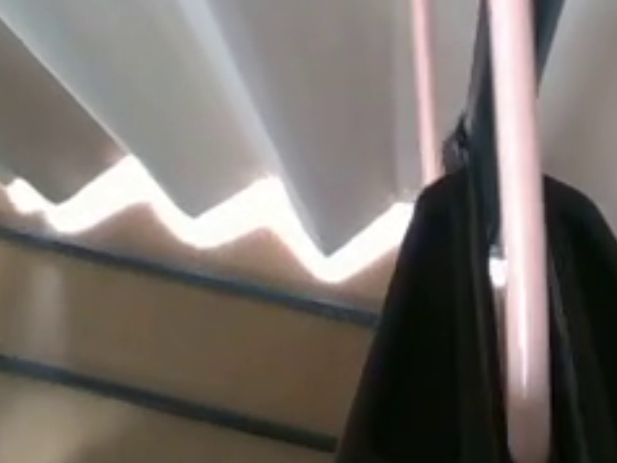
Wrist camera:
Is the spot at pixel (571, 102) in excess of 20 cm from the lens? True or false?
True
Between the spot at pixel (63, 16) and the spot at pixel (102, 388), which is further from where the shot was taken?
The spot at pixel (102, 388)
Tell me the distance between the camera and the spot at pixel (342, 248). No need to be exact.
About 110 cm
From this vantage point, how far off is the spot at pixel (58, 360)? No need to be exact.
About 115 cm
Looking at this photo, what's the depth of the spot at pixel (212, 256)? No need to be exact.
About 115 cm
